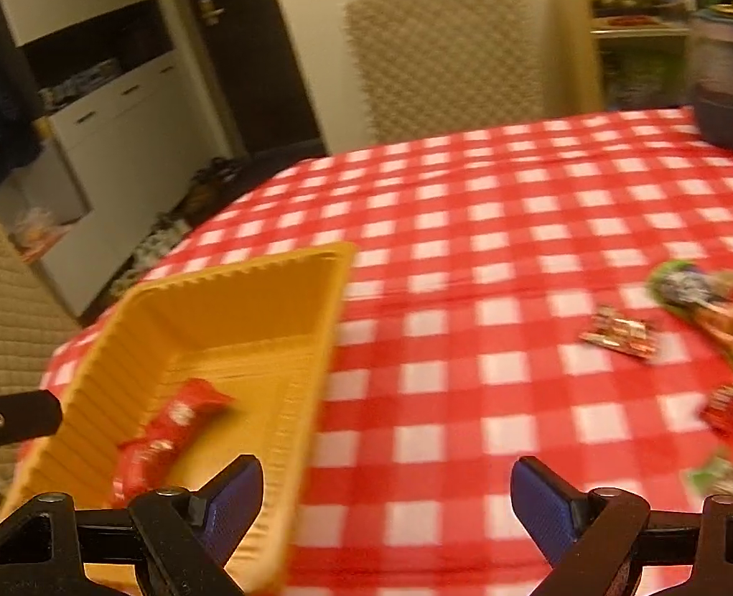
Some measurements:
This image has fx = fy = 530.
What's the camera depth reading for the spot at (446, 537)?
Approx. 0.26 m.
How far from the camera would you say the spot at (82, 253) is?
Approx. 2.13 m.
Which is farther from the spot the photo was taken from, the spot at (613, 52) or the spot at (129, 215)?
The spot at (129, 215).
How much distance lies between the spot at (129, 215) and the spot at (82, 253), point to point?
Approx. 0.39 m.
